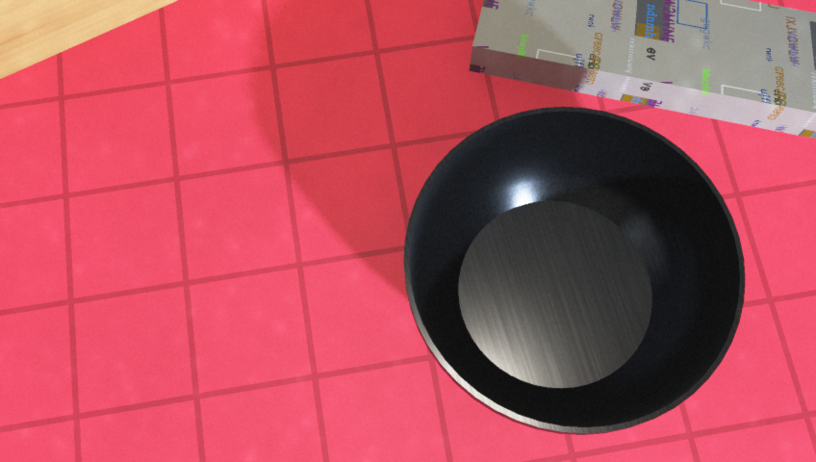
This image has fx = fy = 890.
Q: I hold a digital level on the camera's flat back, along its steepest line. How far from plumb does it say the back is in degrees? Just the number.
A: 71
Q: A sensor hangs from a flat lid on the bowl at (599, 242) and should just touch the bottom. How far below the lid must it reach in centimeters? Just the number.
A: 3.2
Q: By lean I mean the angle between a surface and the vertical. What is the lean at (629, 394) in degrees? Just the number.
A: 38
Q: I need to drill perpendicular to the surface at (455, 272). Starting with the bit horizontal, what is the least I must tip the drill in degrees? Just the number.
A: 49
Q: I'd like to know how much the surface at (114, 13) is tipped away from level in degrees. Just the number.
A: 90
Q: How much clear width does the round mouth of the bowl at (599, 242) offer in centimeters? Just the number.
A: 8.8
